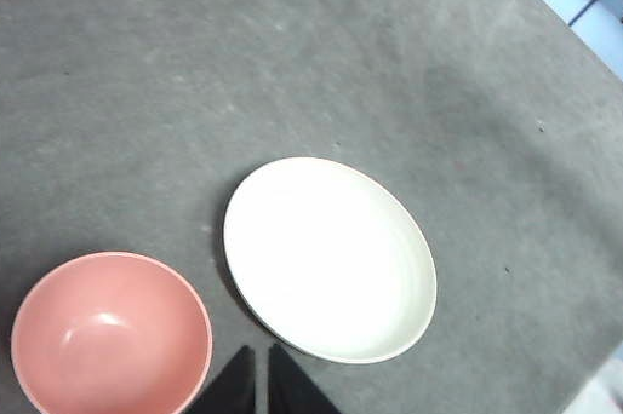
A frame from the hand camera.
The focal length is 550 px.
Operator: Sliding the red bowl near column 112, row 337 straight sideways out of the frame, which way is the longer trip, right or left?
Robot: right
Operator: If the image were cropped to keep only x < width / 2, would the red bowl near column 112, row 337 be cut out?
Robot: no
